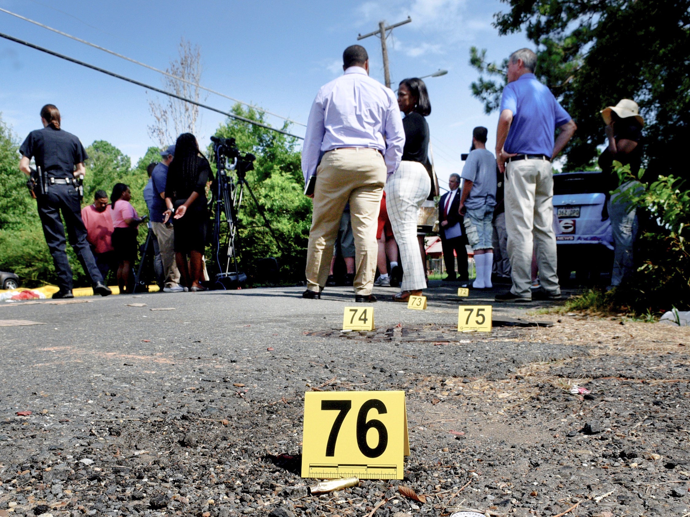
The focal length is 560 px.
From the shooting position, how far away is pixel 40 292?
1041 cm

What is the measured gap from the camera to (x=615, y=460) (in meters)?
1.44

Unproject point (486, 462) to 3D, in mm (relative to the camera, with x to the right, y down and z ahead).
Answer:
(362, 524, 1445)

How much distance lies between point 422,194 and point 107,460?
4424 mm

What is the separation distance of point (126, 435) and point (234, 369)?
84cm

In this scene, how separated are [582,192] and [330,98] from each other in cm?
558

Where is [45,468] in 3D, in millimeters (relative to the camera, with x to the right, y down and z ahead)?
(-737, 517, 1372)

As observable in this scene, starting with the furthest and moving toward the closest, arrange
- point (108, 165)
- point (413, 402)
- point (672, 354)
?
point (108, 165), point (672, 354), point (413, 402)

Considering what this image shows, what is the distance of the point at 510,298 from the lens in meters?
5.31

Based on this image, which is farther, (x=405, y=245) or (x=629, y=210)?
(x=405, y=245)

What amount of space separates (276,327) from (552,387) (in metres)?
2.02

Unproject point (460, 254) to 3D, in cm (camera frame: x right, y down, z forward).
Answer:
(205, -7, 1001)

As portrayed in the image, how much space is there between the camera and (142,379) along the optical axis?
225 centimetres

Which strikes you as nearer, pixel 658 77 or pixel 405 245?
pixel 405 245

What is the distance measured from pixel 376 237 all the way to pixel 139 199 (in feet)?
82.9

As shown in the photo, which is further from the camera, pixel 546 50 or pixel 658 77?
pixel 546 50

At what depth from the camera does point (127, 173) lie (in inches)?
2401

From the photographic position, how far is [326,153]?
496 cm

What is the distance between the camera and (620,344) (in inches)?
119

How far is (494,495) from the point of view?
4.16 ft

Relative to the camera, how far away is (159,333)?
11.5 ft

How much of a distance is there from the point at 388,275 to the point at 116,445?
7583 millimetres

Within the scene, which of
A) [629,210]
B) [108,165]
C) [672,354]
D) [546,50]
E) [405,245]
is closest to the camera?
[672,354]
